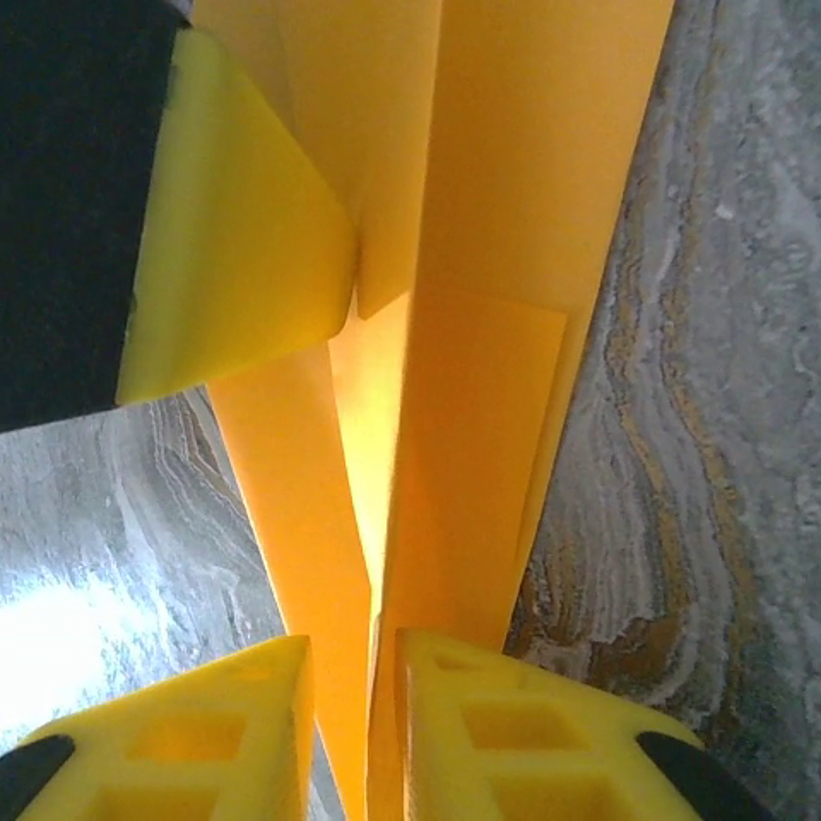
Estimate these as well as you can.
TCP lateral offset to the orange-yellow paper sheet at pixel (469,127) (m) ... 0.016 right
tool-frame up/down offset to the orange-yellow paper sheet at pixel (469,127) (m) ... 0.068 up
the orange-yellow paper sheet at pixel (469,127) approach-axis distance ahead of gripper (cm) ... 2.8
